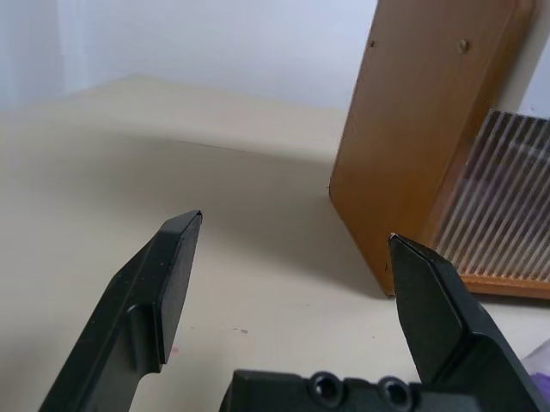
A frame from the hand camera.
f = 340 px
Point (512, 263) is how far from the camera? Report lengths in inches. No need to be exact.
8
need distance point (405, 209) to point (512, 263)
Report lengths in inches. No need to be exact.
3
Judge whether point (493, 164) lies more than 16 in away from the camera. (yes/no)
No.
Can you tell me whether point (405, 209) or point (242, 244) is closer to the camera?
point (405, 209)
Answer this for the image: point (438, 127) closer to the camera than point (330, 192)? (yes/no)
Yes.
